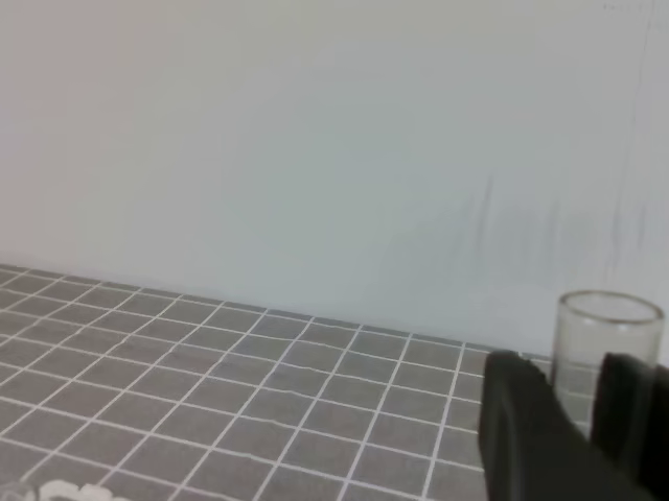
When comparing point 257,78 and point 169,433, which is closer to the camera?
point 169,433

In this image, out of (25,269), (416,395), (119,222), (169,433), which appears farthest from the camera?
(25,269)

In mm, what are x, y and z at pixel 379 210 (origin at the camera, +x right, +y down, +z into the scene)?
(50, -52, 563)

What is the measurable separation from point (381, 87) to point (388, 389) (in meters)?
0.245

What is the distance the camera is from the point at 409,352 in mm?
559

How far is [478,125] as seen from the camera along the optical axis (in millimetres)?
509

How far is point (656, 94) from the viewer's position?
46.2cm

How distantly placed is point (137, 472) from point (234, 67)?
34.0 cm

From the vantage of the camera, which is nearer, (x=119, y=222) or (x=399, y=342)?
(x=399, y=342)

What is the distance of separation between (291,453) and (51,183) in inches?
16.09

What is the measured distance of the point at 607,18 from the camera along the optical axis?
0.453m

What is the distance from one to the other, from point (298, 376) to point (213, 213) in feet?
0.637

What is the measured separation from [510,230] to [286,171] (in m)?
0.203

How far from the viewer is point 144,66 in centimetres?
57.9

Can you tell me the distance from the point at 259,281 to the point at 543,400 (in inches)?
21.47

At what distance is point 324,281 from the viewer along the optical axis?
23.93 inches

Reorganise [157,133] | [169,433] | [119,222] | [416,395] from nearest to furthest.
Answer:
[169,433], [416,395], [157,133], [119,222]

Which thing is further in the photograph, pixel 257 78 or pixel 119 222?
pixel 119 222

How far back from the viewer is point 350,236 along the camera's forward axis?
58.2 centimetres

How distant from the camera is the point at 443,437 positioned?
1.460 feet

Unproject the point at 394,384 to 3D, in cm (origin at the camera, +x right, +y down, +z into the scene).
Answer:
(5.7, 9.3, 50.8)

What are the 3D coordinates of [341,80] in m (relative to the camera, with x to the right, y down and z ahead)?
(0.015, -0.156, 0.529)

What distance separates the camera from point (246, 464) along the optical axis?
41.3 centimetres
